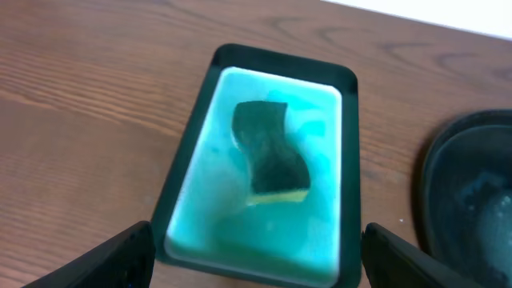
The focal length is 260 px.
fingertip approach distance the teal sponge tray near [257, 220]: 0.13 metres
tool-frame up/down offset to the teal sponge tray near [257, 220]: down by 0.12 metres
